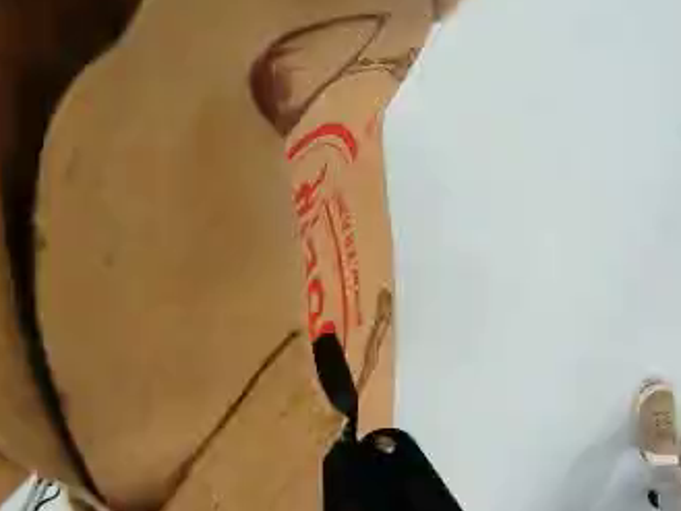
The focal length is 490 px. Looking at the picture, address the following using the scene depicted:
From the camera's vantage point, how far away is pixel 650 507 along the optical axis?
1862mm

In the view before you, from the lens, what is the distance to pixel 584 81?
1223mm

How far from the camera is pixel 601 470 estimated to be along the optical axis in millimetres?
1779

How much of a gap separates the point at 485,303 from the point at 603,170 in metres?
0.45

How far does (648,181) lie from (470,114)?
0.50 metres

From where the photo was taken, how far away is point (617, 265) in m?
1.45

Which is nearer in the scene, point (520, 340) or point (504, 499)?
point (520, 340)

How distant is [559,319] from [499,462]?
557mm

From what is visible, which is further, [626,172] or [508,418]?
[508,418]

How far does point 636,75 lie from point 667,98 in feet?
0.33

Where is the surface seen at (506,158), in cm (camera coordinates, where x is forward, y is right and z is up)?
(128.0, 40.3, 24.5)

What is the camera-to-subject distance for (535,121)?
1249mm

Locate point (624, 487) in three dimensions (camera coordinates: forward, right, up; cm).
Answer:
(182.0, 94.0, -77.5)

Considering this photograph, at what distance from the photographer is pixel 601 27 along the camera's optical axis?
1176 millimetres

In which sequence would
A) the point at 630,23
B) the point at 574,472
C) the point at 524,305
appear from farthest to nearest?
1. the point at 574,472
2. the point at 524,305
3. the point at 630,23

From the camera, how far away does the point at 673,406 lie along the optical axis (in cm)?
161.1

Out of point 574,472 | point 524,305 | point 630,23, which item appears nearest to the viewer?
point 630,23

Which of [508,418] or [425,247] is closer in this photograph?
[425,247]

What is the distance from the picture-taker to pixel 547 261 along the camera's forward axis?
1.42m

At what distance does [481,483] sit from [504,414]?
301mm

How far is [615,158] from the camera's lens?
51.63 inches

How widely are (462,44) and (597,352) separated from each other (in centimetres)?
98.5

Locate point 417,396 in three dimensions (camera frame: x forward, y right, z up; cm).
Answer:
(158.6, 22.6, -42.8)
